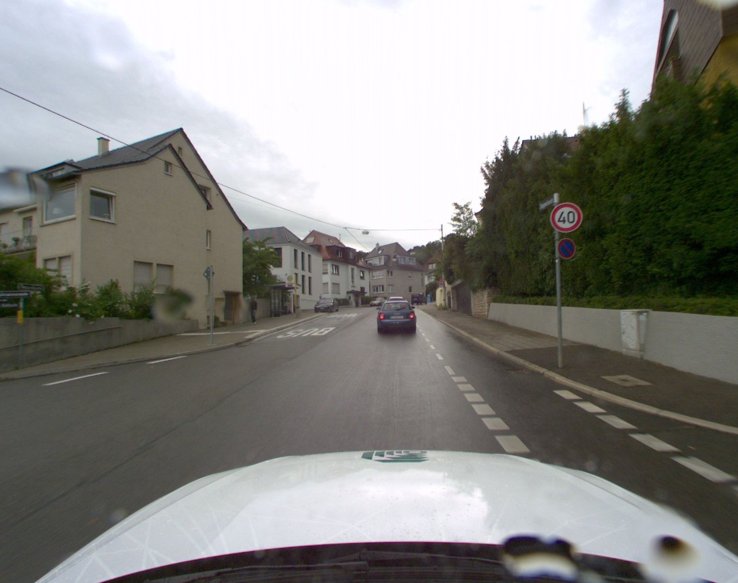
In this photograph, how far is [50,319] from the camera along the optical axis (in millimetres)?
14261

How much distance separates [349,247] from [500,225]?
170 feet

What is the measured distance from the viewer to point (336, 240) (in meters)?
75.1

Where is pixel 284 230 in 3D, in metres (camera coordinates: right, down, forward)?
(-10.65, -7.69, 51.85)

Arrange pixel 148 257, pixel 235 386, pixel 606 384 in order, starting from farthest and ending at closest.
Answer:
1. pixel 148 257
2. pixel 235 386
3. pixel 606 384

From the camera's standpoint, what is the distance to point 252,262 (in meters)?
34.2

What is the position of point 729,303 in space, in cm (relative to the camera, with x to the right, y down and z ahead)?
(608, 20, 642)

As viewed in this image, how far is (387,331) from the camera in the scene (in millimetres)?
17681

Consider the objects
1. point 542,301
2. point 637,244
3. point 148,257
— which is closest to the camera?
point 637,244

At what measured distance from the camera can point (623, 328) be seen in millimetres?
8577

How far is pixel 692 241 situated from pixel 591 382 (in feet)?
13.0

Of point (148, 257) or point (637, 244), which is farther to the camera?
point (148, 257)

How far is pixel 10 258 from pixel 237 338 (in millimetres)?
7931

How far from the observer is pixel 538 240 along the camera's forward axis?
1448 cm

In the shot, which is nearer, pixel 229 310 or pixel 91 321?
pixel 91 321

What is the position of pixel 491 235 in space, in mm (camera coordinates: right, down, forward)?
(6222, -2750, 19850)

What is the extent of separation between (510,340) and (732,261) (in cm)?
603

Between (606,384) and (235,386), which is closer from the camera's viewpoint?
(606,384)

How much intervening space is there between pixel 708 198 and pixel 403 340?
31.4 ft

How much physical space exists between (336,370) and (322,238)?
62.7m

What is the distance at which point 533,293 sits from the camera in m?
16.9

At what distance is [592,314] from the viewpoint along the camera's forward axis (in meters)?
10.4

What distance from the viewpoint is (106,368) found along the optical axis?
1112cm
